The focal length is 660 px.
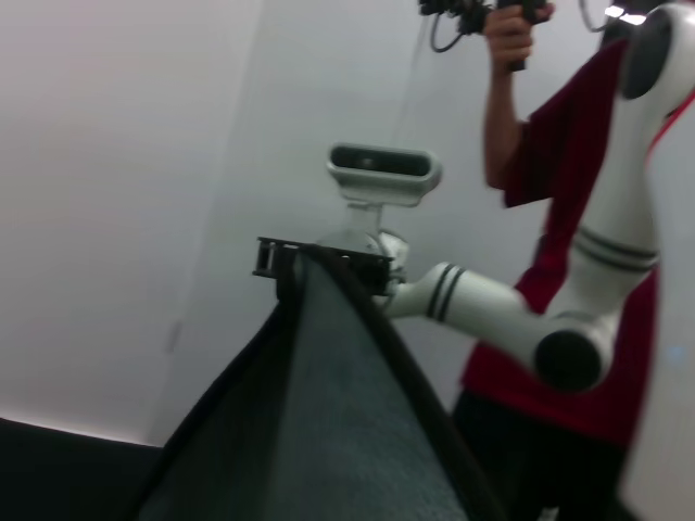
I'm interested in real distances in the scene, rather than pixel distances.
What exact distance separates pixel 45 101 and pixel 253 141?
64.0cm

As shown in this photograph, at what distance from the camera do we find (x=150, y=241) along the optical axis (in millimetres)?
826

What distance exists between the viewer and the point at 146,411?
2.824 ft

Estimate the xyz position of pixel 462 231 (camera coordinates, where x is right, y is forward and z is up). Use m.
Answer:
(0.270, 1.466, 0.070)

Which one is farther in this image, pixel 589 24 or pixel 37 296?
pixel 589 24

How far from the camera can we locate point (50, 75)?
75.8 cm

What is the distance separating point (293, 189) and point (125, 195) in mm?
622

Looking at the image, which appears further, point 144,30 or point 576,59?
point 576,59

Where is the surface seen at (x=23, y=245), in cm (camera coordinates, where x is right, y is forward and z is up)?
(-36.8, 77.6, 2.0)

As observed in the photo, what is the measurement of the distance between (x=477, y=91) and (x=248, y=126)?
0.50m

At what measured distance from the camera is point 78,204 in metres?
0.79

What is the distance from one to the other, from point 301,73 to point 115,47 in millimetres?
642

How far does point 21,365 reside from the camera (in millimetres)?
796

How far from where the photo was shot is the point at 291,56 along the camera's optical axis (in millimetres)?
1370

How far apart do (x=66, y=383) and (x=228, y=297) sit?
1.961ft

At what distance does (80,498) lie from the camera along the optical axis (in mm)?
754

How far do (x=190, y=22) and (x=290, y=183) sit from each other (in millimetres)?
615

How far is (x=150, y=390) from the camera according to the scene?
33.80 inches

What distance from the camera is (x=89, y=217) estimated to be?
797 mm

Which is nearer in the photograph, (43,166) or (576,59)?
(43,166)

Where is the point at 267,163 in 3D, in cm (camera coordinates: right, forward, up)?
(-15.2, 138.7, 21.0)
